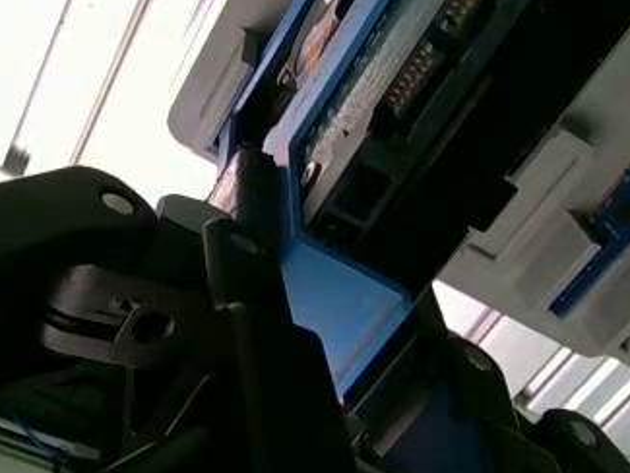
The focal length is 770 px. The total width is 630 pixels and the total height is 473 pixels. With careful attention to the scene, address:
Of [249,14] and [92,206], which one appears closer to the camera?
[92,206]

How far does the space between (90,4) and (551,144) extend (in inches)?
6.50

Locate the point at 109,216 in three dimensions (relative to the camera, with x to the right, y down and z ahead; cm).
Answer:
(-2.8, -0.3, 10.4)

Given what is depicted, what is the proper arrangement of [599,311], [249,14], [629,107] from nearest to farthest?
[249,14], [629,107], [599,311]

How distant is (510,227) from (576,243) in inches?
0.93

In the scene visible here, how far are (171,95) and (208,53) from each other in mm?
24

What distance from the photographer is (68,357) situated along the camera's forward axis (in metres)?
0.11

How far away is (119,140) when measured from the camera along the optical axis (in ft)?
0.93

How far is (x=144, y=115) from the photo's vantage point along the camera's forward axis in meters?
0.28

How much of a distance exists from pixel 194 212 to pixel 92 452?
3.548ft

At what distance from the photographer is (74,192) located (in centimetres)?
10.5

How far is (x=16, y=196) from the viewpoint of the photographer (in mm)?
99

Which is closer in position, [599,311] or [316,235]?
[316,235]

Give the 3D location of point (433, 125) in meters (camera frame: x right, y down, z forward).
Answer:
(0.018, -0.017, 0.124)

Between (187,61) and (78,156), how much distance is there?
5.6 centimetres

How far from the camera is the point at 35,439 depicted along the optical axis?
1.09 metres

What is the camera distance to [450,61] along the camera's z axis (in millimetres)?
121

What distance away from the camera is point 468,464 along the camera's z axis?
100 millimetres

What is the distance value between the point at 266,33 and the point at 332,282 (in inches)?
5.92

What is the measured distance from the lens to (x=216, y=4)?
0.861 ft

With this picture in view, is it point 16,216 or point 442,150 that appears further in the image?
point 442,150

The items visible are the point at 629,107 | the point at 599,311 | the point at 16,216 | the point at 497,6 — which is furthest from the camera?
the point at 599,311

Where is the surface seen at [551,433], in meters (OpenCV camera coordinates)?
(0.036, 0.030, 0.119)
